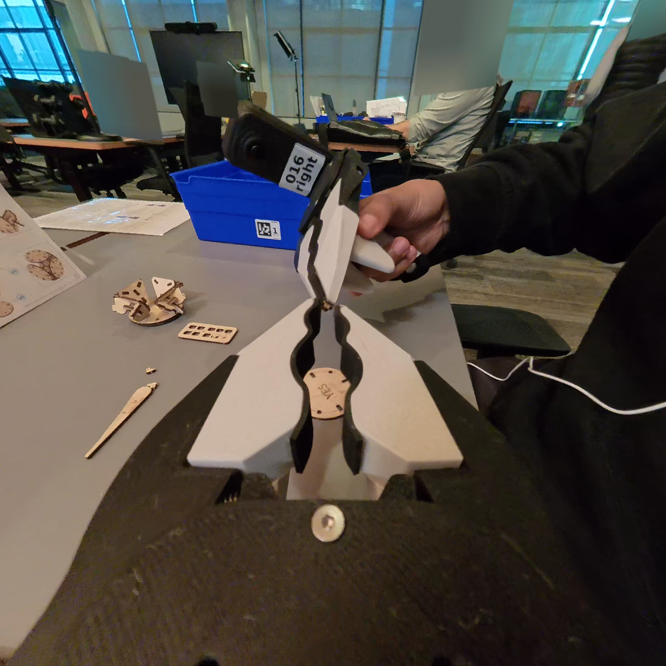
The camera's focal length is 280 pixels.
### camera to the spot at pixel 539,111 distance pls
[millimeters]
Approx. 4432 millimeters.

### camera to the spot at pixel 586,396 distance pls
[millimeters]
Approx. 188 millimeters.

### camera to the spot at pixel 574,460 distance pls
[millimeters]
Approx. 174 millimeters.

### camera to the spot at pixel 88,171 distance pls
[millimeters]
Approx. 1921 millimeters.

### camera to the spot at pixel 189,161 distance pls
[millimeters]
Approx. 1879 millimeters.

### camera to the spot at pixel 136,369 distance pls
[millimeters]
Approx. 244 millimeters.

